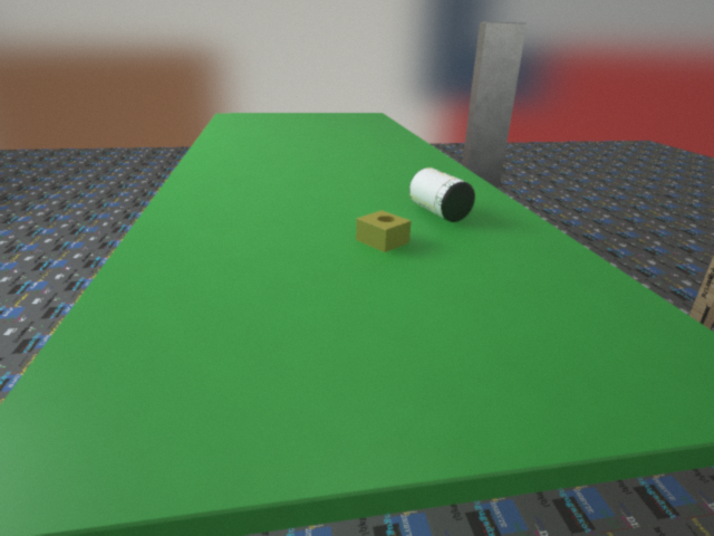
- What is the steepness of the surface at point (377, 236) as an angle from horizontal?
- Roughly 90 degrees.
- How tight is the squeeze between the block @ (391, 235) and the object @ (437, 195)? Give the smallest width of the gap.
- Roughly 0.10m.
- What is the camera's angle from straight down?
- Roughly 63 degrees.
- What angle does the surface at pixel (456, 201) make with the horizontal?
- Roughly 90 degrees.
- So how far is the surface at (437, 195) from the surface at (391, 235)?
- Roughly 0.16m.
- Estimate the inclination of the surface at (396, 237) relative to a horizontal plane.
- Roughly 90 degrees.
